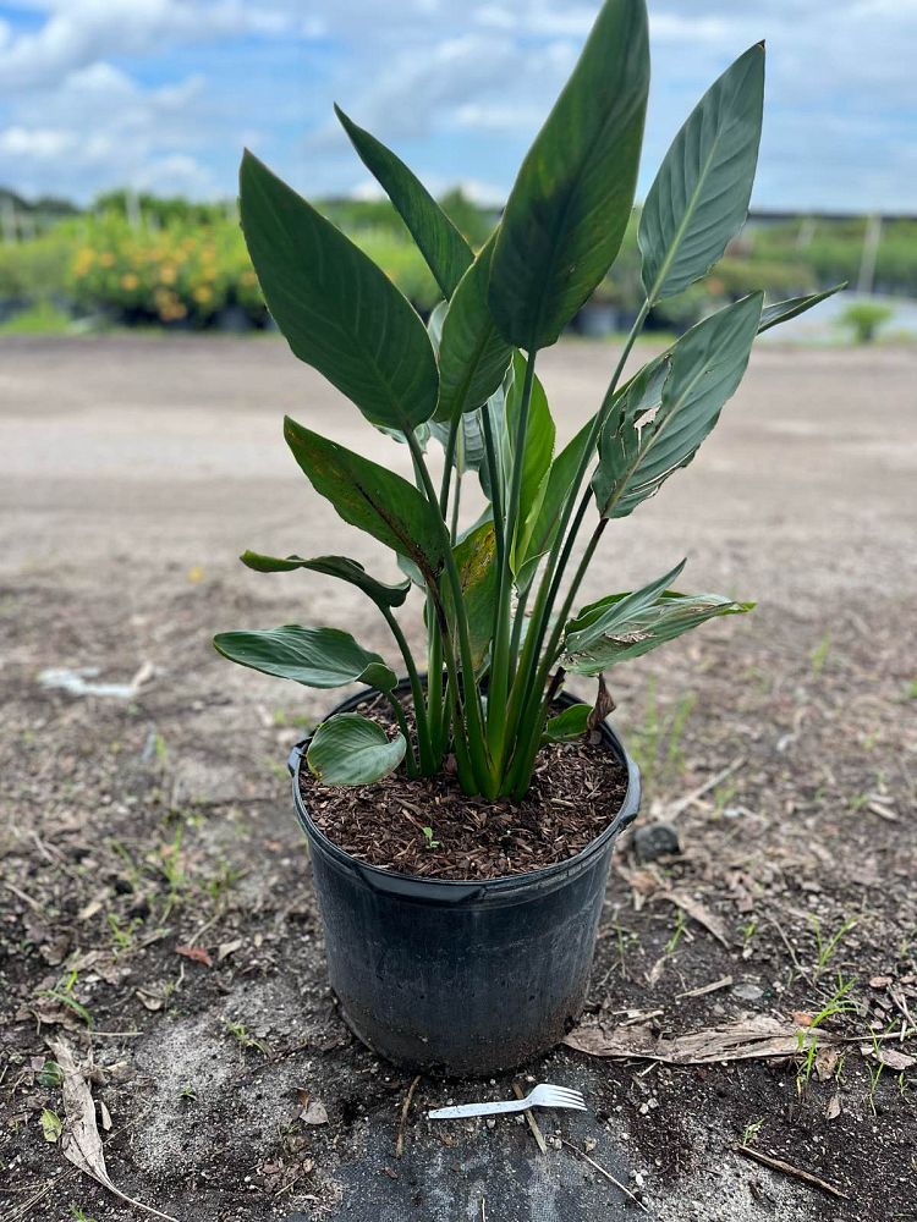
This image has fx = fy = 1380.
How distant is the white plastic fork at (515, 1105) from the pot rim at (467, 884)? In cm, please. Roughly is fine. It comes to 33 centimetres.
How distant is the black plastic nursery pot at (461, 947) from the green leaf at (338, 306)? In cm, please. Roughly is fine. It comes to 71 centimetres.
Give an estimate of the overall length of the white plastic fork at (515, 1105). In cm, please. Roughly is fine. Somewhere around 18 centimetres.
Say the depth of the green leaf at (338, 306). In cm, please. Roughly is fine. About 127 centimetres from the camera.
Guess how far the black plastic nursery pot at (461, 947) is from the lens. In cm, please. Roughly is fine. The depth is 153 centimetres.
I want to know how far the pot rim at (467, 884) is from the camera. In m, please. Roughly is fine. It's about 1.47 metres away.
